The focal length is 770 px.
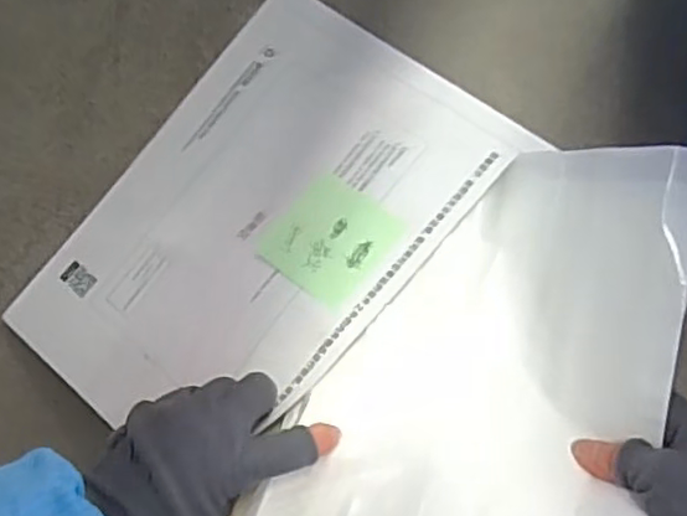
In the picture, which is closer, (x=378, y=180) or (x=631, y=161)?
(x=631, y=161)

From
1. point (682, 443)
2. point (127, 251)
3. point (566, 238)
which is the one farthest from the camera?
point (127, 251)

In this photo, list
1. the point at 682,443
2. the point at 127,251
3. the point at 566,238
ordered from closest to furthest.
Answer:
the point at 682,443 < the point at 566,238 < the point at 127,251

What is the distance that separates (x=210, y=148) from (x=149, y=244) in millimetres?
83

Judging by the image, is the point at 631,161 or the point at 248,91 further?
the point at 248,91

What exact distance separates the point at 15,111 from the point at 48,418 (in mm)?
235

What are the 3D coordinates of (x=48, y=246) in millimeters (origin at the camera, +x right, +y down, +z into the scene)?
(-218, -9, 550)

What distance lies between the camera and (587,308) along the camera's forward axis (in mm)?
461

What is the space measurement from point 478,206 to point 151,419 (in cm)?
24.3

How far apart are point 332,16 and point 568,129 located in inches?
7.32

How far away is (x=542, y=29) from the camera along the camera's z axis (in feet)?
1.86

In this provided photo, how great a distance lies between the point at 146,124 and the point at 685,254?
1.214ft

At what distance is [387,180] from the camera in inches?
20.17

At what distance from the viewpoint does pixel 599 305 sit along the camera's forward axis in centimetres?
45.8

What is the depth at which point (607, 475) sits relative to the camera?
0.42 metres

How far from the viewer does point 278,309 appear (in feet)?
1.61

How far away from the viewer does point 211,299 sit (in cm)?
50.8

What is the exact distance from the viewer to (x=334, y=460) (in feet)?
1.43

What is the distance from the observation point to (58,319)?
0.53 m

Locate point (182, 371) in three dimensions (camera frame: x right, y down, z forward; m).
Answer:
(-0.107, 0.075, 0.499)

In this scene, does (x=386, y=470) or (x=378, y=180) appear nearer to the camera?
(x=386, y=470)

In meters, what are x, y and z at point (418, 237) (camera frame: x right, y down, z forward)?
(0.047, -0.013, 0.489)

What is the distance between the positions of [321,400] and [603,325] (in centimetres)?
17.3
